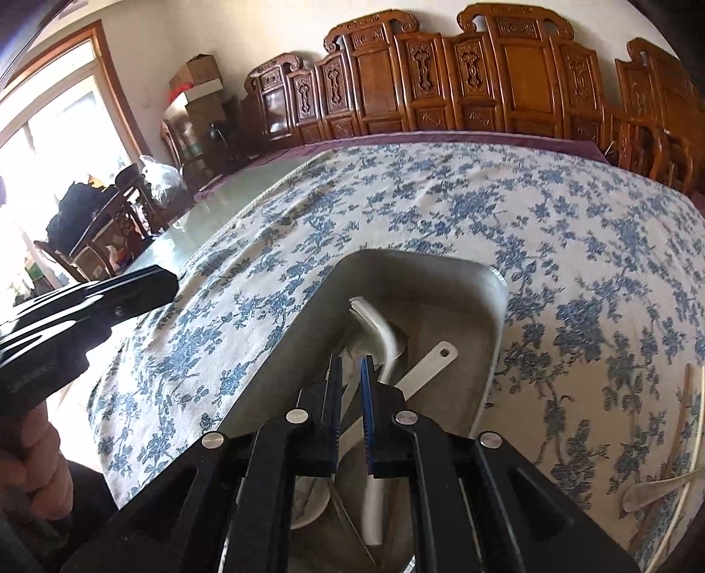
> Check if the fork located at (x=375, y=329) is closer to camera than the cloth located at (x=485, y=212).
Yes
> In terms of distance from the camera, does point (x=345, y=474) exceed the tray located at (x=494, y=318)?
No
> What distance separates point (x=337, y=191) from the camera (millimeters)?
About 438 millimeters
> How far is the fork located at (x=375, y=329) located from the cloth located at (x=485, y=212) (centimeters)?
About 21.7 centimeters
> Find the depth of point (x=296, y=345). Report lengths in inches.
About 6.8 inches
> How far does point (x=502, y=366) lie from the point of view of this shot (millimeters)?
About 163 millimeters
